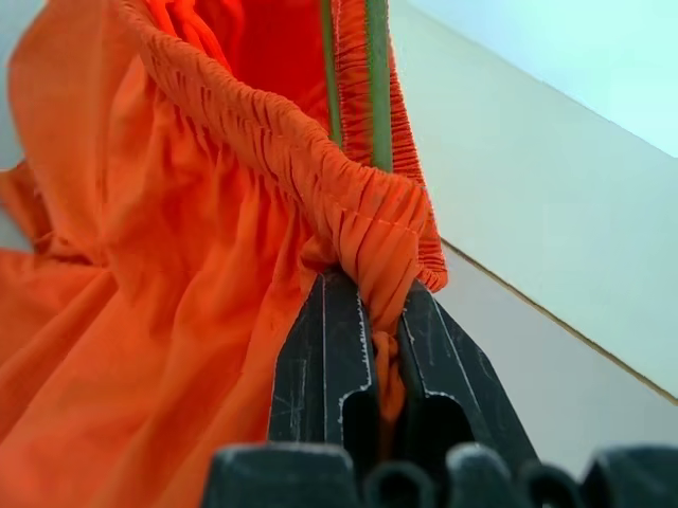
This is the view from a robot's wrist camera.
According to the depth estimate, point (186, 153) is 14.0 cm from the camera.
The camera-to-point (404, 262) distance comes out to 7.2 cm.
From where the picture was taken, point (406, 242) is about 7.3 cm away.
